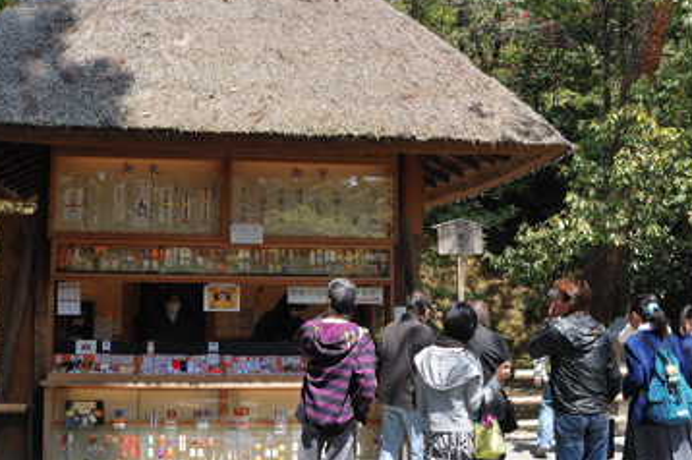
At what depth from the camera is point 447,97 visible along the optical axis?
7.78 metres

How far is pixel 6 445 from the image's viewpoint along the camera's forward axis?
746 centimetres

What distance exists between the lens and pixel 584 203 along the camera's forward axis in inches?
496

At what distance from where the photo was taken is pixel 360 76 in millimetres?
7819

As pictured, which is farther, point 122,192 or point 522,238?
point 522,238

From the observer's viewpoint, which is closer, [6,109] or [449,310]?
[449,310]

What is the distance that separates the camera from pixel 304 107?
7.25m

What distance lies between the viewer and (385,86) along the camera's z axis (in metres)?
7.76

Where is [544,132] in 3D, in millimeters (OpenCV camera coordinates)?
(1670, -831, 7606)

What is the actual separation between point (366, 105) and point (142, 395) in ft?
10.1

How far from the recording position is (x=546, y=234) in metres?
13.0

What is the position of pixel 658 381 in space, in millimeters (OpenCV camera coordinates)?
(2124, 1031, 6293)

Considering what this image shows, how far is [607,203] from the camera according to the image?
484 inches

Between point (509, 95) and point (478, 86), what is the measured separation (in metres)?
0.30

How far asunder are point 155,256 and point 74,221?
0.75m

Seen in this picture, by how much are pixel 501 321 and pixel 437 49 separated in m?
14.3

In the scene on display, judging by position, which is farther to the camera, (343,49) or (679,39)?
(679,39)

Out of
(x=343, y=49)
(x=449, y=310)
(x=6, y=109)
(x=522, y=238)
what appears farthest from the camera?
(x=522, y=238)

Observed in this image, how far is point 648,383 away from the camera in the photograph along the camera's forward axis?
6.30 metres

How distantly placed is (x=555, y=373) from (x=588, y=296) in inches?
21.9

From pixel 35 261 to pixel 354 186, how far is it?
286 cm

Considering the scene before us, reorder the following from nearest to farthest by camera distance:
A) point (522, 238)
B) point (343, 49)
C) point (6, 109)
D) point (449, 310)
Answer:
point (449, 310)
point (6, 109)
point (343, 49)
point (522, 238)

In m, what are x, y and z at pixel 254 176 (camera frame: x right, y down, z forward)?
(-0.81, -0.47, 7.75)
